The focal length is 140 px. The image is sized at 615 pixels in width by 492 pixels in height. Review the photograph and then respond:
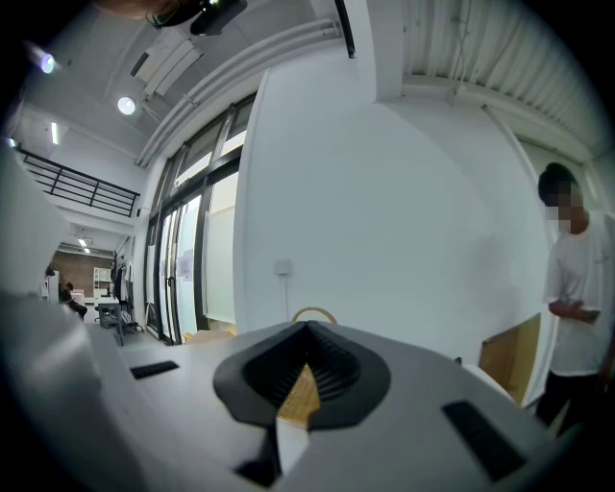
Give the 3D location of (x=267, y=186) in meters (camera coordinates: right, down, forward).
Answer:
(-0.284, -0.407, 0.914)

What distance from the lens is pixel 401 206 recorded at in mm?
647

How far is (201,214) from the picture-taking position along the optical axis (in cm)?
153.4

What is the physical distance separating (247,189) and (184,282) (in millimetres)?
1621

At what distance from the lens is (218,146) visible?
172.2 cm

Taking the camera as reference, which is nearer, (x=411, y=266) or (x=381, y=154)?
(x=411, y=266)

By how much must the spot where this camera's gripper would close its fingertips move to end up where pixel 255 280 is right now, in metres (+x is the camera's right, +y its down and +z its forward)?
(-0.325, 0.148, 0.732)

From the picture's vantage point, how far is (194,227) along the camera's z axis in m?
1.62

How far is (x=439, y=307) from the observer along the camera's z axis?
1.685 feet

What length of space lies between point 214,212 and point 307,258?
1.45 metres

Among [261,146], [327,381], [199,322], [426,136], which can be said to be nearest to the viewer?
[327,381]

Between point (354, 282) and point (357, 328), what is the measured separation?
221 mm

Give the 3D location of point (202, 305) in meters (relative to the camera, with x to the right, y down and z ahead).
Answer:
(-1.212, 0.655, 1.351)

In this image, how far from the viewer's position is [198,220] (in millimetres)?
1524

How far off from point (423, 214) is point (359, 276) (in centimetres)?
44.8

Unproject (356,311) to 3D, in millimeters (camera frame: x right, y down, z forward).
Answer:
(225, 308, 638)

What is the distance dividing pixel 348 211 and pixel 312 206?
20.1cm

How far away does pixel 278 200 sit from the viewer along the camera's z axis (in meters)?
0.87

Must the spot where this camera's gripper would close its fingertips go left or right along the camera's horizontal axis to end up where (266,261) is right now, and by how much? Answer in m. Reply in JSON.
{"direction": "left", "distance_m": 0.247}

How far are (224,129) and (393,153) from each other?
2.62m

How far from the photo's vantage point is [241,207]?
940mm

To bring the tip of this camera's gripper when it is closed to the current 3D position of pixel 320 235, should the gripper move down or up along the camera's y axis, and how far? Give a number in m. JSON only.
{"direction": "up", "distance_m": 0.112}

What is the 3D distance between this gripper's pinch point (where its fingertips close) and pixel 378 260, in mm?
634

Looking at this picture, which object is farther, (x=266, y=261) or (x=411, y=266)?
(x=266, y=261)

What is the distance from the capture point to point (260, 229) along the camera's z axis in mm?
877

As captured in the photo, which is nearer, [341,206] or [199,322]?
[341,206]

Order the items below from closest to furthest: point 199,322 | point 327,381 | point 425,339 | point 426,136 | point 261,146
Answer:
point 327,381
point 425,339
point 426,136
point 261,146
point 199,322
